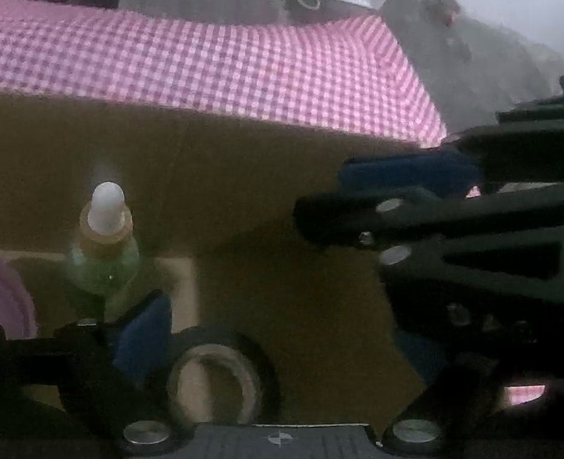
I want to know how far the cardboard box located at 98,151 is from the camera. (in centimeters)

about 16.3 cm

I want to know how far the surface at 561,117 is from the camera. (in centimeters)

about 11.6 cm

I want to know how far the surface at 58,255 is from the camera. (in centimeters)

about 21.5 cm

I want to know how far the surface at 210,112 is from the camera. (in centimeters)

about 15.8 cm

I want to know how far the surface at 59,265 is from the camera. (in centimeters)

about 21.3 cm

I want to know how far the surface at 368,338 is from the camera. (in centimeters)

about 21.0 cm

